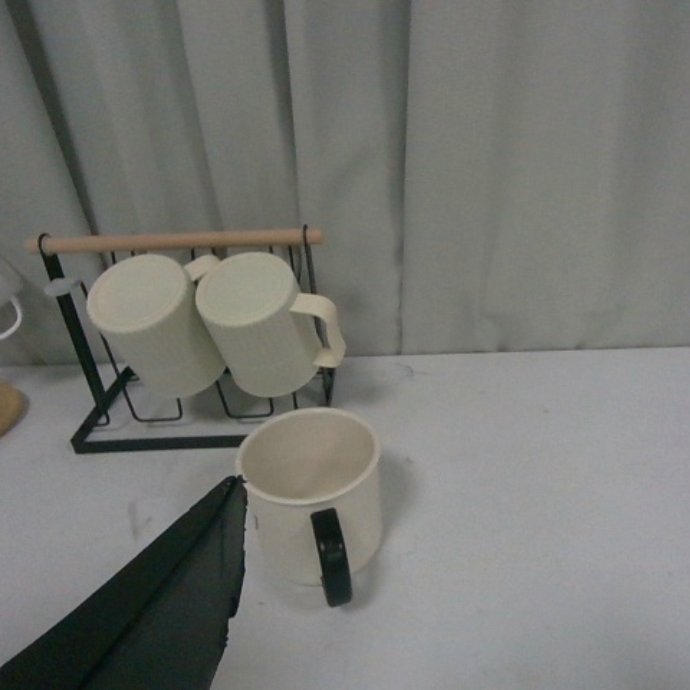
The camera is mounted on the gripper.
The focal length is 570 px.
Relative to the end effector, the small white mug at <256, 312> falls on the left.
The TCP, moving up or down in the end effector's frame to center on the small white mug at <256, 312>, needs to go 4.4 inches down.
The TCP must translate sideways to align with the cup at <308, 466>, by 3.4 inches left.
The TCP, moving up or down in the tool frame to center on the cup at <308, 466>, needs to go 8.9 inches down.
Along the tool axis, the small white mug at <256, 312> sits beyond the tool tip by 11.5 inches.
